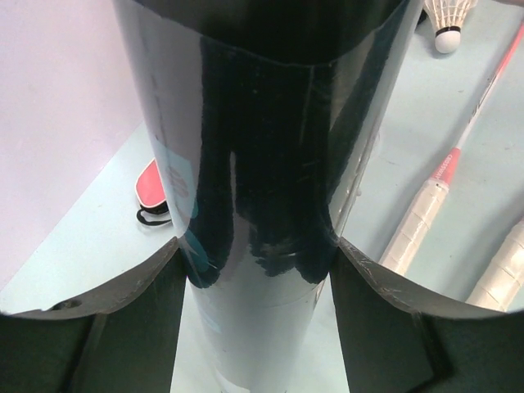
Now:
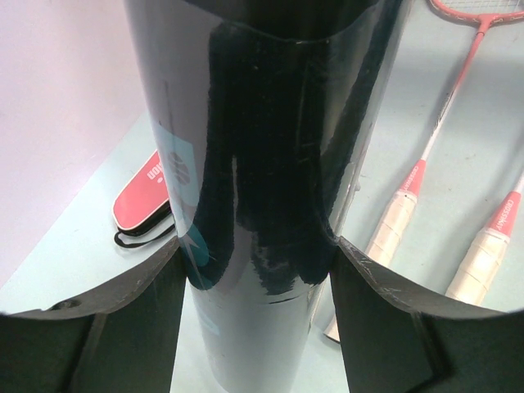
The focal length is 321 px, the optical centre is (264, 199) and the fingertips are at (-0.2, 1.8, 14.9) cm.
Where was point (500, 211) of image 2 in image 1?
out of view
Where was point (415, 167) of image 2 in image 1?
[449, 155]
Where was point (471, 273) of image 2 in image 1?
[504, 268]
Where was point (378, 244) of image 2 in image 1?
[405, 233]
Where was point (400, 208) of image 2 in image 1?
[431, 197]
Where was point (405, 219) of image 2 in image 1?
[435, 209]
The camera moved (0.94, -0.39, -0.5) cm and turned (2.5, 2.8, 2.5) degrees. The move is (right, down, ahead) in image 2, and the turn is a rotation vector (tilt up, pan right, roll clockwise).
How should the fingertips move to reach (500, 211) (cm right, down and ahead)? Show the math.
Match in image 1: out of view, so can't triangulate
Depth by eye ≈ 28.4 cm
Right of the camera ≈ 21.2 cm
Down from the camera ≈ 1.1 cm
From the fingertips = (right, down, depth) - fingertips = (21.2, 1.1, 28.4) - (-0.2, 1.8, 14.9) = (21.4, -0.7, 13.5) cm
Between the fingers? no
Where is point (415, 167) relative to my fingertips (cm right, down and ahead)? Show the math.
Match in image 1: (449, 155)
Lens distortion: small
Corrected for the turn = (449, 155) rotated by (-2.5, -2.8, -2.5) degrees = (426, 163)
Shift in x = 426 - 415 = 11 px
Pixels from centre = 426 - 264 = 162 px
Depth = (focal length * move right - pixels from centre * move ahead) / shift = (321 * 0.94 - 162 * (-0.5)) / 11 = (301.74 - (-81)) / 11 = 382.74 / 11 = 34.8 cm
Right of the camera = (x - centre x) * depth / focal length = (415 - 264) * 34.8 / 321 = 16.4 cm
Down from the camera = (y - centre y) * depth / focal length = (167 - 199) * 34.8 / 321 = -3.5 cm
From the fingertips = (right, down, depth) - fingertips = (16.4, -3.5, 34.8) - (-0.2, 1.8, 14.9) = (16.6, -5.3, 19.9) cm
Between the fingers? no
